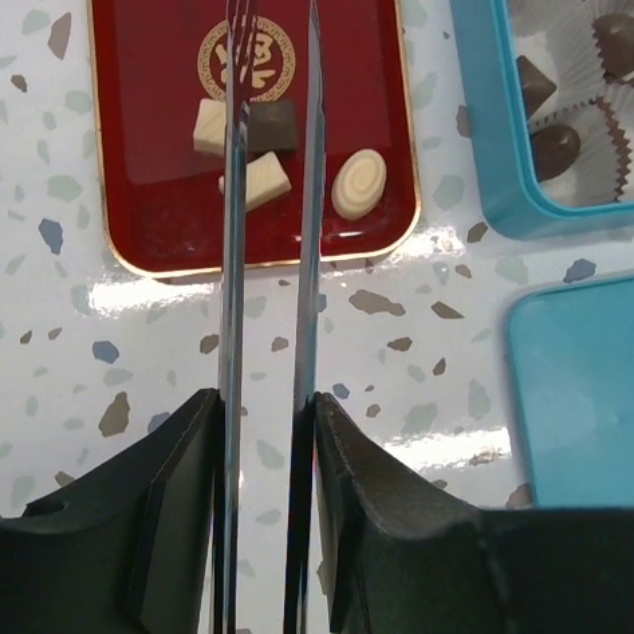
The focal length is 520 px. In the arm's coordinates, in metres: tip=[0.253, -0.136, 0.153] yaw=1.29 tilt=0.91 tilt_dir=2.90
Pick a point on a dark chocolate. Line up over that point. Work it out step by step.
Dark chocolate: at (626, 38)
Spot straight below the gripper: (286, 379)
Offset right in the image ≈ 0.178 m
Offset up in the image ≈ 0.179 m
Image right, in the arm's axes = (cos(yaw), sin(yaw)) = (cos(1.29), sin(1.29)) = (0.277, 0.961)
Image up, in the arm's axes = (-sin(yaw), cos(yaw)) = (-0.961, 0.277)
Move = offset right × image right + offset up × image up = 0.178 × (0.277, 0.961) + 0.179 × (-0.961, 0.277) = (-0.123, 0.221) m
Goal = tip + move = (0.253, -0.136) + (-0.123, 0.221) = (0.130, 0.085) m
Distance to move = √((-0.123)² + 0.221²) = 0.253 m
Lined up to begin with (within 0.02 m)? 0.253 ≥ 0.02, so no
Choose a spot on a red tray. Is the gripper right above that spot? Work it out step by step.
Red tray: at (158, 40)
Spot straight below the gripper: (286, 379)
Offset right in the image ≈ -0.074 m
Offset up in the image ≈ 0.193 m
Image right, in the arm's axes = (cos(yaw), sin(yaw)) = (cos(1.29), sin(1.29)) = (0.277, 0.961)
Image up, in the arm's axes = (-sin(yaw), cos(yaw)) = (-0.961, 0.277)
Move = offset right × image right + offset up × image up = -0.074 × (0.277, 0.961) + 0.193 × (-0.961, 0.277) = (-0.206, -0.018) m
Goal = tip + move = (0.253, -0.136) + (-0.206, -0.018) = (0.047, -0.154) m
Distance to move = √((-0.206)² + (-0.018)²) = 0.207 m
Lined up (within 0.02 m)? 0.207 ≥ 0.02, so no
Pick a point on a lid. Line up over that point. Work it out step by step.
Lid: at (611, 355)
Spot straight below the gripper: (286, 379)
Offset right in the image ≈ 0.178 m
Offset up in the image ≈ 0.013 m
Image right, in the arm's axes = (cos(yaw), sin(yaw)) = (cos(1.29), sin(1.29)) = (0.277, 0.961)
Image up, in the arm's axes = (-sin(yaw), cos(yaw)) = (-0.961, 0.277)
Move = offset right × image right + offset up × image up = 0.178 × (0.277, 0.961) + 0.013 × (-0.961, 0.277) = (0.037, 0.175) m
Goal = tip + move = (0.253, -0.136) + (0.037, 0.175) = (0.290, 0.039) m
Distance to move = √(0.037² + 0.175²) = 0.179 m
Lined up to begin with (within 0.02 m)? 0.179 ≥ 0.02, so no
